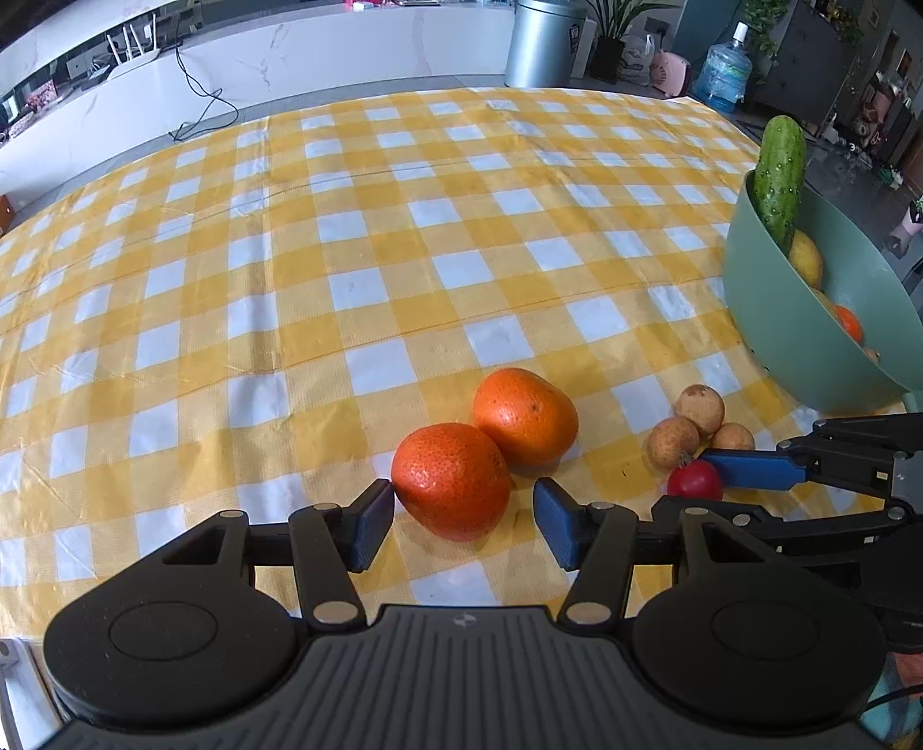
the orange at x=450, y=475 how wide
Measure in centimetres. A rough figure will do. 4 centimetres
Of the orange at x=450, y=475 and the yellow checked cloth at x=235, y=321, which one is farther from the camera? the yellow checked cloth
The green colander at x=793, y=337 — depth? Measure in centimetres. A rough figure will do. 19 centimetres
Along the viewing direction, how far away is the cucumber at x=780, y=168? Measure in centimetres. A rough figure will do. 20 centimetres
